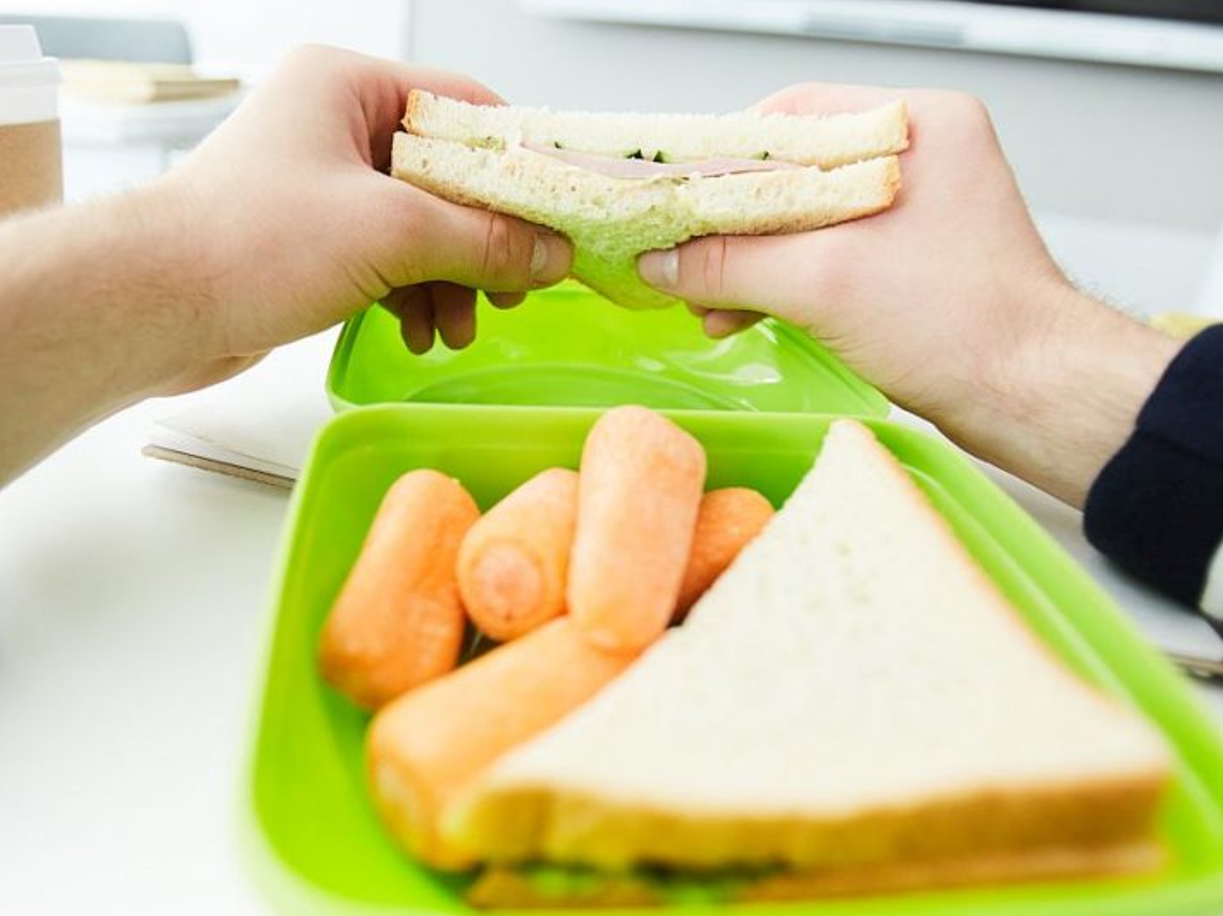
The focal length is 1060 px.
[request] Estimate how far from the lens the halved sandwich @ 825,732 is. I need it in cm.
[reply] 17.9 centimeters
